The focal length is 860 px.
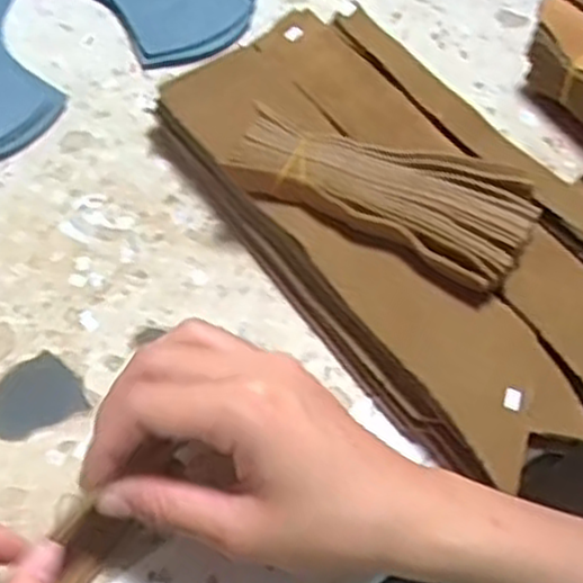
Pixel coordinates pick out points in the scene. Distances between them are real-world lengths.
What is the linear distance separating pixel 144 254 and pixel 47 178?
0.223 feet

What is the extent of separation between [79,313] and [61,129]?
0.363 ft

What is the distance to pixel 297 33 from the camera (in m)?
0.441

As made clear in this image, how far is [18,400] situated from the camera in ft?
1.193

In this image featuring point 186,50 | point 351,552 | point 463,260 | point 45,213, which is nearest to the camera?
point 351,552

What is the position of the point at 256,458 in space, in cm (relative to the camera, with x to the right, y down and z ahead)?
(-1.2, 5.6, 28.7)

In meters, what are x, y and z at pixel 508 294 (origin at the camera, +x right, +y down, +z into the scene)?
(0.093, 0.001, 0.377)

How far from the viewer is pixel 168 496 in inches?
11.95

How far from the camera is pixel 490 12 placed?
0.504 m

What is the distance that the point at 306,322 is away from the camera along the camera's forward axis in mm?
395

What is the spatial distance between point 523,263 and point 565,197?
4.1cm

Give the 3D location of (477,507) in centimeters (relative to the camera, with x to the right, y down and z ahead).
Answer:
(6.7, 7.8, 31.5)

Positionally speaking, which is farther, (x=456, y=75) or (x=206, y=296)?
(x=456, y=75)

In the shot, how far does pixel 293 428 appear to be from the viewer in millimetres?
289

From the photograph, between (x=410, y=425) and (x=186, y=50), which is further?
(x=186, y=50)

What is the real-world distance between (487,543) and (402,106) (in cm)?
21.1

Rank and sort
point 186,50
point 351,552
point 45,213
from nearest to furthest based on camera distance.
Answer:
1. point 351,552
2. point 45,213
3. point 186,50

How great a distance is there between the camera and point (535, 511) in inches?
13.25

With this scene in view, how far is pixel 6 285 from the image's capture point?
1.286 ft

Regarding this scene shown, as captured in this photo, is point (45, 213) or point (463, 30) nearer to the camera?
point (45, 213)

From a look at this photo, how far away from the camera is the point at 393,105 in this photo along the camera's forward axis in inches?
16.37

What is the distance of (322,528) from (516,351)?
124 mm

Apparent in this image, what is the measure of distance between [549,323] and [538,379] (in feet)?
0.082
